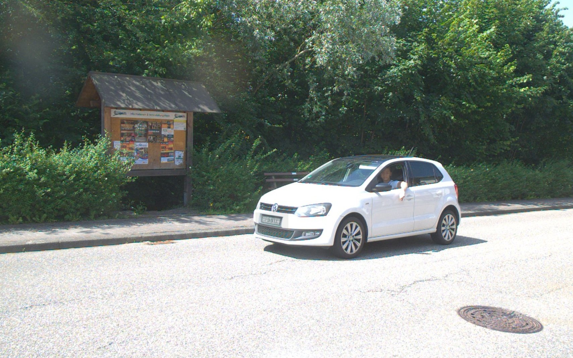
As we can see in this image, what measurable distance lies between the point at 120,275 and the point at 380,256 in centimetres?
358

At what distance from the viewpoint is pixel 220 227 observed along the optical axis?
31.6 feet

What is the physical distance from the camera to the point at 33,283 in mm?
5689

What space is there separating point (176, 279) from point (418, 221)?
417 cm

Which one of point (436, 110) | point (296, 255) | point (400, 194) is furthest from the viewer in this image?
point (436, 110)

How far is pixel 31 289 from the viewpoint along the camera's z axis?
5455 millimetres

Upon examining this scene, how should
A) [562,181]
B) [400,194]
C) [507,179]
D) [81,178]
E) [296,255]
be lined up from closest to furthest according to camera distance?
[296,255], [400,194], [81,178], [507,179], [562,181]

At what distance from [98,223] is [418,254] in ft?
17.4

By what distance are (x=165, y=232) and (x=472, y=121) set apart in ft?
47.4

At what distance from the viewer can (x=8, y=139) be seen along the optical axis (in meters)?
10.3

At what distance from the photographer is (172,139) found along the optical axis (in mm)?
11771

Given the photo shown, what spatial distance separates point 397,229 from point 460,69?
34.5 ft

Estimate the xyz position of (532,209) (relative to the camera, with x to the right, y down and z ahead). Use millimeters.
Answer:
(7845, 907, 16975)

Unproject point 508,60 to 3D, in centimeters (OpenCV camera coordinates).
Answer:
(859, -439, 2062)

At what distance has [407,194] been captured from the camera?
27.7 feet

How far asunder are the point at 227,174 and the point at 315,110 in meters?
4.88

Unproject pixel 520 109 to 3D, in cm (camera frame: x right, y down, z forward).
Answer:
(883, -251, 2012)

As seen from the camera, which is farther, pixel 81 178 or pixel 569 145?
pixel 569 145

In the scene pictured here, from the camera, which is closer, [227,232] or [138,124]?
[227,232]

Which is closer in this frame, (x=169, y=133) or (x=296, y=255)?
(x=296, y=255)

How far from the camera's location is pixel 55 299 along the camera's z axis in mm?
5144

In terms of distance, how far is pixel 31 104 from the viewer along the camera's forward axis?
1044 centimetres

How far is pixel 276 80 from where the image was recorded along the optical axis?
18.0 metres
